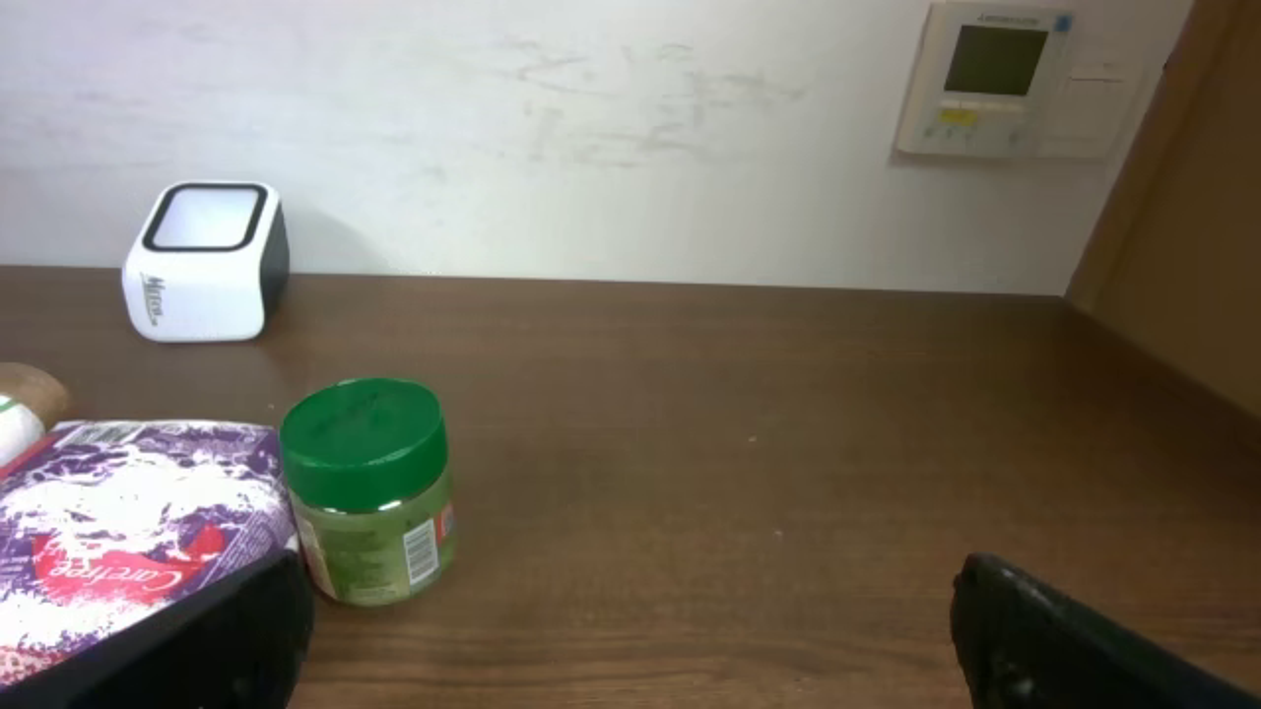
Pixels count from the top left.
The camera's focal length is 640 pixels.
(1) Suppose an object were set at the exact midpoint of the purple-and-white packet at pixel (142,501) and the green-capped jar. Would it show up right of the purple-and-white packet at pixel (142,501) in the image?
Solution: Yes
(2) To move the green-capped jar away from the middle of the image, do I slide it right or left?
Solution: Left
